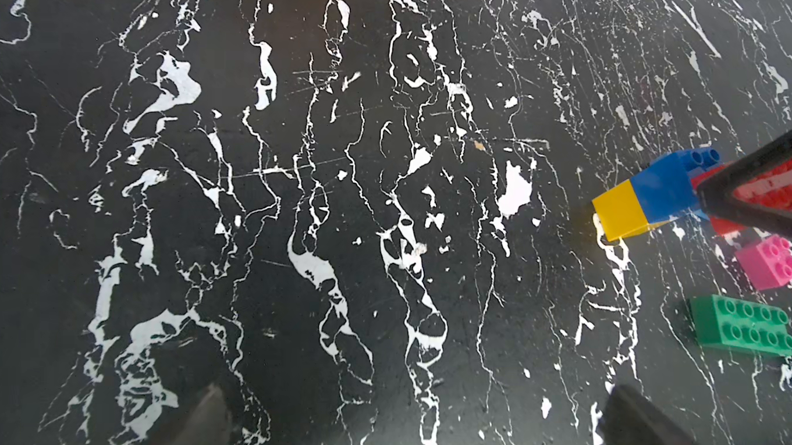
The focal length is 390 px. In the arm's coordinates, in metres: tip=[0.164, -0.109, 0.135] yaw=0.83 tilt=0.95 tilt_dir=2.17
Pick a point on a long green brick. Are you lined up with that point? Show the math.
Long green brick: pixel (743, 323)
Where the gripper would land if lowered straight down: (344, 396)
Error right in the picture ≈ 0.274 m
Error up in the picture ≈ 0.041 m
Picture right, in the arm's axes = (cos(yaw), sin(yaw)) = (cos(0.83), sin(0.83)) = (0.675, 0.738)
Picture up, in the arm's axes = (-sin(yaw), cos(yaw)) = (-0.738, 0.675)
Move = error right × picture right + error up × picture up = 0.274 × (0.675, 0.738) + 0.041 × (-0.738, 0.675) = (0.155, 0.230) m
New position = tip + move = (0.164, -0.109) + (0.155, 0.230) = (0.319, 0.121) m
Distance to move = √(0.155² + 0.230²) = 0.277 m
Lined up (within 0.02 m)? 0.277 ≥ 0.02, so no
